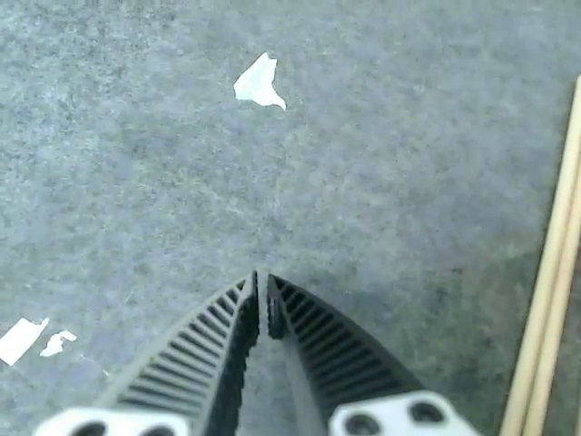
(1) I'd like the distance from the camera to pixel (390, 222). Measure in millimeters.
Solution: 160 millimetres
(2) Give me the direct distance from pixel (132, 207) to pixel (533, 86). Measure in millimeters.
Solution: 175 millimetres
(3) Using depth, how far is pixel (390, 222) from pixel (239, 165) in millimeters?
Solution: 64 millimetres
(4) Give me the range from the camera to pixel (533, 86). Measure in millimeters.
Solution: 178 millimetres
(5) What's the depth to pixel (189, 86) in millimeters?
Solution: 174 millimetres
